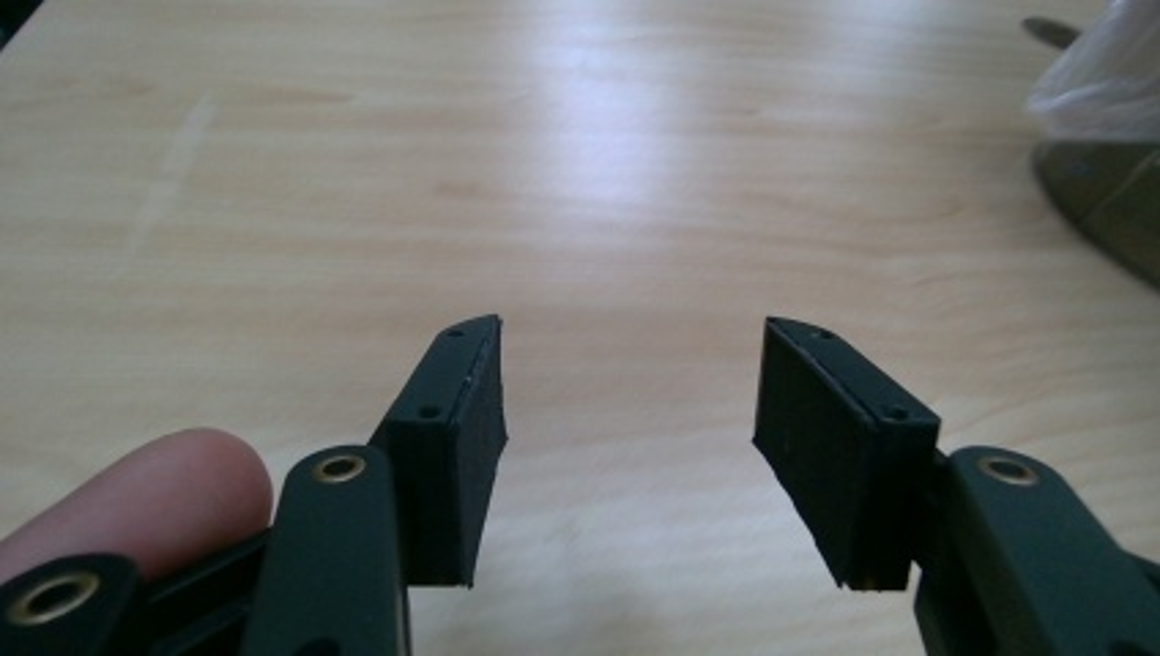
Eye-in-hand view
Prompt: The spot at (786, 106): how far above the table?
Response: 0.0 centimetres.

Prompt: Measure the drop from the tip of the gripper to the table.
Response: 5.1 centimetres.

